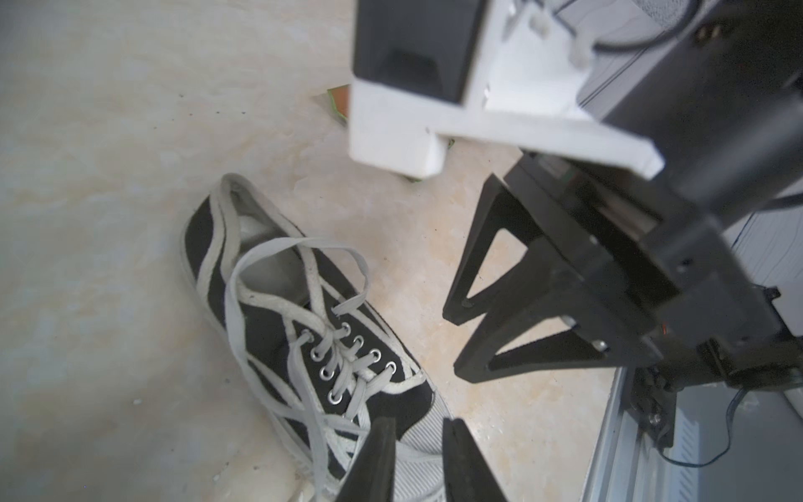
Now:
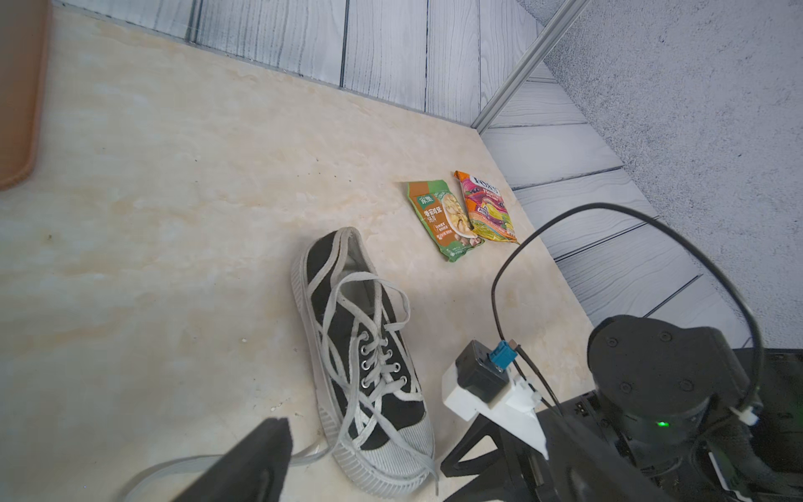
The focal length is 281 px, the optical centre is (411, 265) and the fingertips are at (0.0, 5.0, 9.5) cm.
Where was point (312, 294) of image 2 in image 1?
[208, 301]
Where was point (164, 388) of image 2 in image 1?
out of view
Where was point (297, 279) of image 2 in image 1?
[188, 283]
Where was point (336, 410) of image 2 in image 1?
[302, 450]
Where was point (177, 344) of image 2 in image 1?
[14, 454]
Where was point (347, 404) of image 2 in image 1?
[310, 442]
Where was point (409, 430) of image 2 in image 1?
[418, 428]
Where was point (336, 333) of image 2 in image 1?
[260, 348]
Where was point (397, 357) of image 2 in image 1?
[372, 341]
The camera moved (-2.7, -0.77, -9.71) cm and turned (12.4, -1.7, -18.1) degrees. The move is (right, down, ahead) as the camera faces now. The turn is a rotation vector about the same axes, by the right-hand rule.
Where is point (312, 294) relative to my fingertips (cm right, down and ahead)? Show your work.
Same point in image 1: (208, 301)
Lens distortion: small
With the camera's turn undone = (208, 301) rotated by (-12.4, 1.7, 18.1) degrees = (205, 297)
Parallax in x = 205 - 312 = -107 px
Pixels from centre = 205 - 411 = -206 px
Depth = (focal length * move right - pixels from centre * move ahead) / parallax = (281 * (-2.7) - (-206) * (-9.71)) / (-107) = (-758.7 - 2000.26) / (-107) = -2758.96 / (-107) = 25.8 cm
Right of the camera ≈ -9.1 cm
Down from the camera ≈ 2.5 cm
From the fingertips = (right, down, depth) - fingertips = (-9.1, 2.5, 25.8) - (0.0, 5.0, 9.5) = (-9.1, -2.5, 16.3) cm
Between the fingers? no
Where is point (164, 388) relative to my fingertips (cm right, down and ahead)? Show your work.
Same point in image 1: out of view, so can't triangulate
Depth by eye ≈ 21.0 cm
Right of the camera ≈ -18.6 cm
Down from the camera ≈ 8.6 cm
From the fingertips = (right, down, depth) - fingertips = (-18.6, 8.6, 21.0) - (0.0, 5.0, 9.5) = (-18.6, 3.6, 11.5) cm
Between the fingers? no
